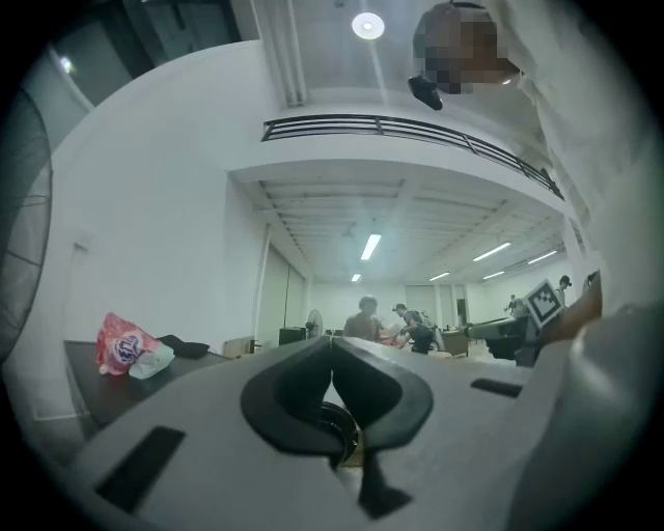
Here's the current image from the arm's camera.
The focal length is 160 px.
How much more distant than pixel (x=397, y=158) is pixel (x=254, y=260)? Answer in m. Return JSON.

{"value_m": 0.88}

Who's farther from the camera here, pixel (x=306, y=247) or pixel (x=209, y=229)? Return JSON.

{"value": "pixel (x=306, y=247)"}

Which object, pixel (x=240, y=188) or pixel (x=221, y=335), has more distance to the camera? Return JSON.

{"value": "pixel (x=240, y=188)"}

